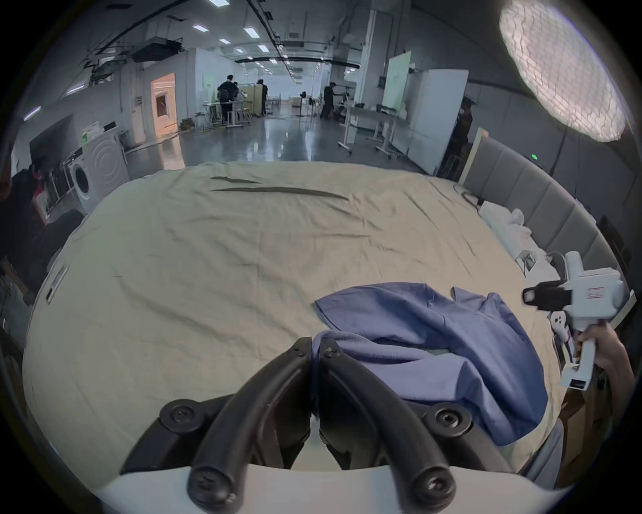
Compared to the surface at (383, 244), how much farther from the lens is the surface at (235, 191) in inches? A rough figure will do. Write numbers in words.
Four inches.

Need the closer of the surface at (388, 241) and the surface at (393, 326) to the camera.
The surface at (393, 326).

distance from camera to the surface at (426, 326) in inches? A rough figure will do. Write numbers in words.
Ten inches.

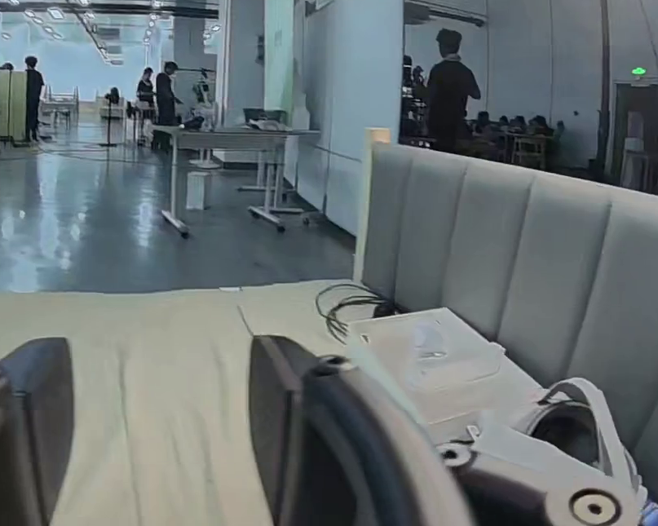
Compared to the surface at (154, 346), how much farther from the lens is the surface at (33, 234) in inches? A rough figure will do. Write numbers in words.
Seventy-three inches.

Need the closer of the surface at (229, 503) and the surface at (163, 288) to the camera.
The surface at (229, 503).

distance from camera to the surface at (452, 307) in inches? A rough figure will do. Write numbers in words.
Thirty-six inches.

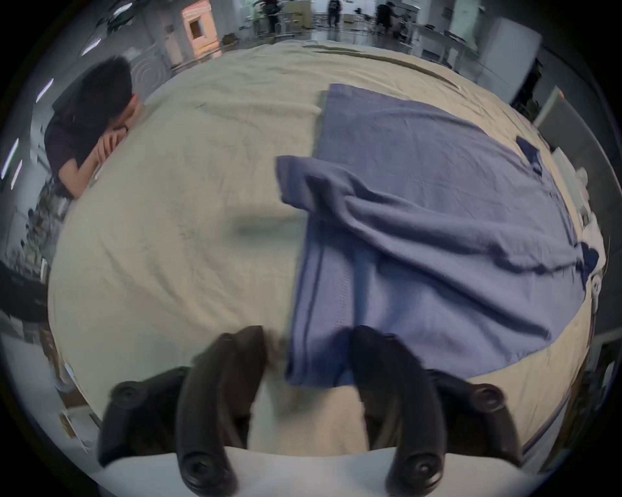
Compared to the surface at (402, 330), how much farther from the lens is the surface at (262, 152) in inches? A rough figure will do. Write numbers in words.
Two inches.

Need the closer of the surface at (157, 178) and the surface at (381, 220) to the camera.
The surface at (381, 220).

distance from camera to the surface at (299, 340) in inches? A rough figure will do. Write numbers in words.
Four inches.

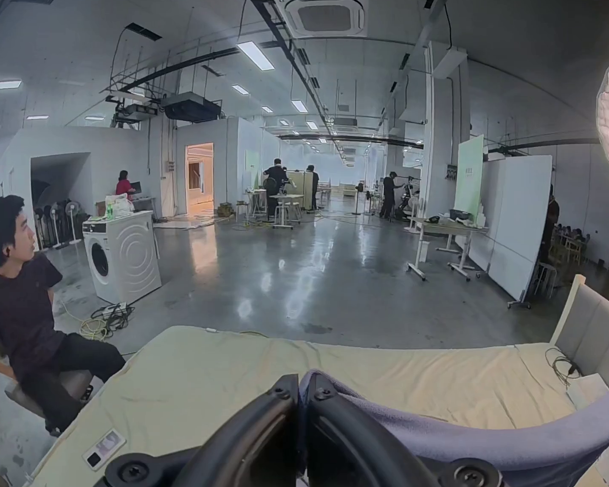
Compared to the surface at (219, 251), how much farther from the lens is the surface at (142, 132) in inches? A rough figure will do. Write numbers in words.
Eighty-one inches.

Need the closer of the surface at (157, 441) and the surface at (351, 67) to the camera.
The surface at (157, 441).

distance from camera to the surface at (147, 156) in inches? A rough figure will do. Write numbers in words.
Two hundred thirty-eight inches.

